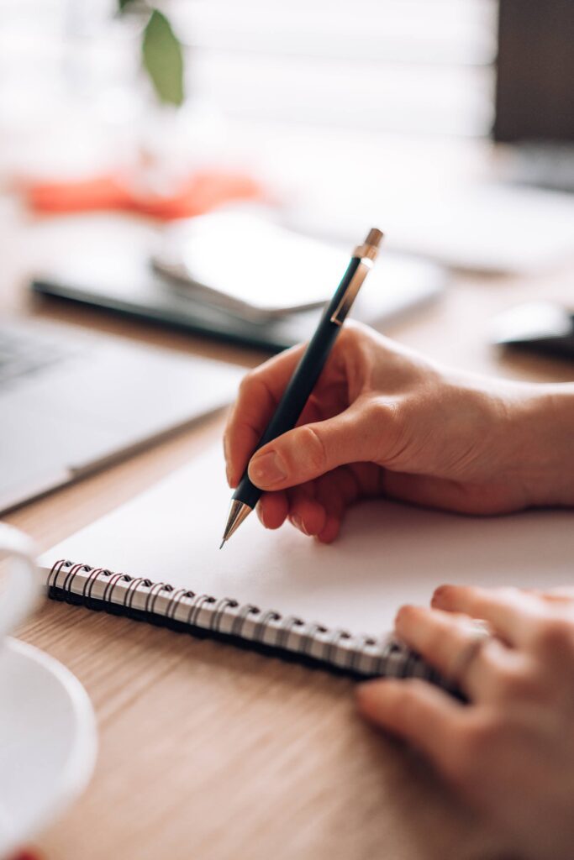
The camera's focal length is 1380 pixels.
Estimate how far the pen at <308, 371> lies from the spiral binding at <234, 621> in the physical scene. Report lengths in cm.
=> 11.9 cm
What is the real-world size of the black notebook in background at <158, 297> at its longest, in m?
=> 0.243 m
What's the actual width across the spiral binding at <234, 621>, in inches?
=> 0.5 in
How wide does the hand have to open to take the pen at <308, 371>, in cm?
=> 0.9 cm
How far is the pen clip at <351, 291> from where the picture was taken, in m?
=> 0.559 m
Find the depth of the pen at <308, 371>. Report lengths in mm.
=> 551 mm
